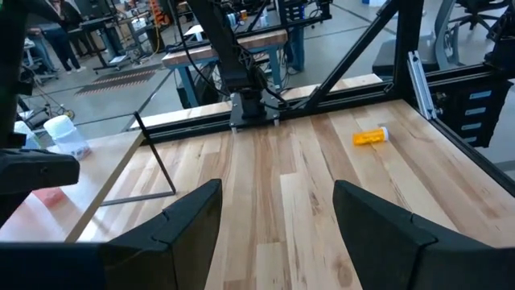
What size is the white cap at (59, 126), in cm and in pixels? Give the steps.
Real size ≈ 2.9 cm
Edges: (53, 117), (65, 135)
Apparent size = √((65 - 53)² + (135 - 117)²) = 22 px
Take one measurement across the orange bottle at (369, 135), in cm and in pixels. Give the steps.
Real size ≈ 6.6 cm
Edges: (352, 138), (388, 133)
Apparent size = √((388 - 352)² + (138 - 133)²) = 36 px
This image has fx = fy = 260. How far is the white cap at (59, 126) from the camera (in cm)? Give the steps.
Distance from the camera = focal length × real size / apparent size = 260 × 2.9 / 22 = 34.3 cm
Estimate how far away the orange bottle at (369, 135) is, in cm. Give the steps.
Distance from the camera = focal length × real size / apparent size = 260 × 6.6 / 36 = 47.7 cm
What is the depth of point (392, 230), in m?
0.068
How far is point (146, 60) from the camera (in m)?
5.214
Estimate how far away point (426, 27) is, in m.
1.841
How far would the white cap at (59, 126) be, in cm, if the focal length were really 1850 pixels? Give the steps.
Distance from the camera = focal length × real size / apparent size = 1850 × 2.9 / 22 = 243.9 cm
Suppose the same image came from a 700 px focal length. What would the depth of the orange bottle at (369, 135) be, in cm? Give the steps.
Distance from the camera = focal length × real size / apparent size = 700 × 6.6 / 36 = 128.3 cm
